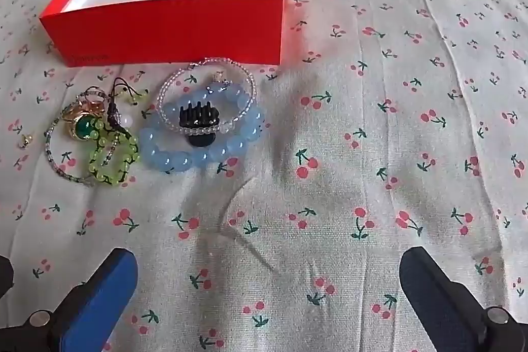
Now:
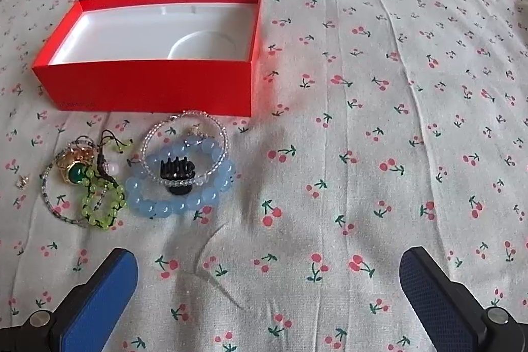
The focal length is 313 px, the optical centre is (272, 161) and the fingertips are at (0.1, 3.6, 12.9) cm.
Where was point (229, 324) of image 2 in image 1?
[260, 291]
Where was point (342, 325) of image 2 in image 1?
[391, 291]
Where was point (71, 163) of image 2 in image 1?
[79, 114]
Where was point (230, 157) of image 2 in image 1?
[258, 104]
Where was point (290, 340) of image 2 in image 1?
[333, 309]
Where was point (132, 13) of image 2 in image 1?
out of view
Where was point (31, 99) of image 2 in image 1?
[38, 58]
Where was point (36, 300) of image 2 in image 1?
[33, 269]
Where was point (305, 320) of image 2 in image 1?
[350, 284]
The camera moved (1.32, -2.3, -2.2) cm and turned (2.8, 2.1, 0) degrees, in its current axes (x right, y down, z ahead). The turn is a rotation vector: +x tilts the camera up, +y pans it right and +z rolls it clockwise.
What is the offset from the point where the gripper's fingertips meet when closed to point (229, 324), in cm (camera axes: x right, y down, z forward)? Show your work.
In image 1: (260, 291)
Lens distortion: too large to triangulate
Estimated depth ≈ 15.4 cm
Right of the camera ≈ -2.4 cm
Down from the camera ≈ 9.0 cm
From the fingertips = (right, down, depth) − fingertips = (-2.4, 9.0, 15.4) − (0.1, 3.6, 12.9) = (-2.5, 5.4, 2.5) cm
Between the fingers? no
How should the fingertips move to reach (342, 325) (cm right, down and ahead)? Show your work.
In image 1: (391, 291)
Lens distortion: too large to triangulate
Estimated depth ≈ 15.4 cm
Right of the camera ≈ 3.9 cm
Down from the camera ≈ 9.2 cm
From the fingertips = (right, down, depth) − fingertips = (3.9, 9.2, 15.4) − (0.1, 3.6, 12.9) = (3.8, 5.6, 2.5) cm
Between the fingers? no
